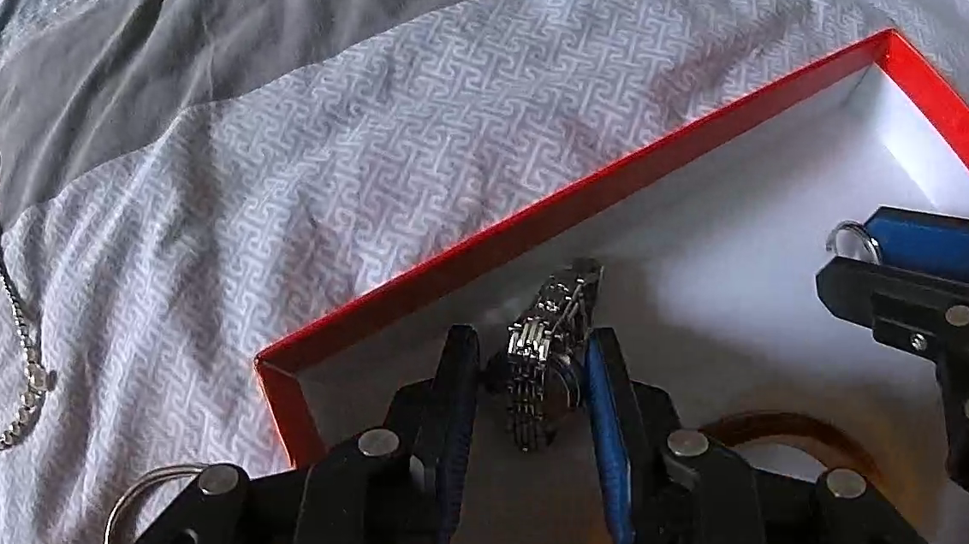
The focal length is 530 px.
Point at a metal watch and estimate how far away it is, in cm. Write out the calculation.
Location: (549, 360)
Endpoints: (530, 451), (558, 272)
Apparent size = √((558 − 530)² + (451 − 272)²) = 181 px
Physical size ≈ 4.4 cm
Depth = focal length × physical size ÷ apparent size = 530 × 4.4 ÷ 181 = 12.9 cm
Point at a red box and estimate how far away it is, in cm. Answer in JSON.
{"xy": [605, 186], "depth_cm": 11.4}
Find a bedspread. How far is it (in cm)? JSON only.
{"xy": [433, 103], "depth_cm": 16.5}
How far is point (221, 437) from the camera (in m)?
0.115
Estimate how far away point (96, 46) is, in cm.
19.5
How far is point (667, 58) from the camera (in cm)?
17.0
